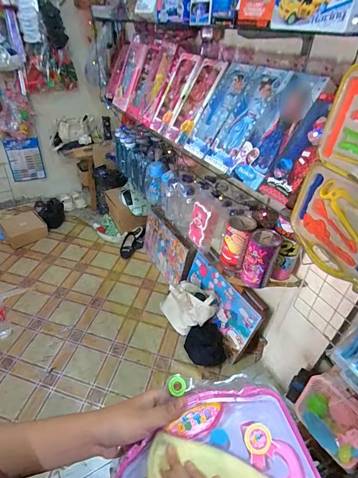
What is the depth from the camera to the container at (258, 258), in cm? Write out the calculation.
Edges: (269, 230), (249, 287)
Real size across the view: about 22.2 cm
Apparent size = sqrt((269 - 249)^2 + (287 - 230)^2) = 60 px
Focal length: about 290 px
Distance = focal length * real size / apparent size = 290 * 22.2 / 60 = 107.3 cm
